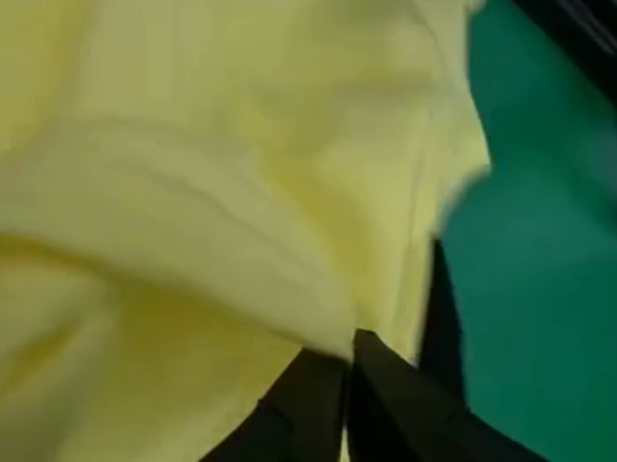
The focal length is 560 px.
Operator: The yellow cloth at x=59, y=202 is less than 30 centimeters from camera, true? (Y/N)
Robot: Y
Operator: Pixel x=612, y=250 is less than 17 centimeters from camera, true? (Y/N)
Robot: N
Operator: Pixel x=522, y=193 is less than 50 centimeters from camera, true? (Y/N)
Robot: Y
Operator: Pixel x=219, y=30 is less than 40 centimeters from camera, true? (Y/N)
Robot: Y
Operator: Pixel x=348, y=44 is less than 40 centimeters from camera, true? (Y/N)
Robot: Y
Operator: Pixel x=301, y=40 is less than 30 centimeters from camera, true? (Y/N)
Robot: Y
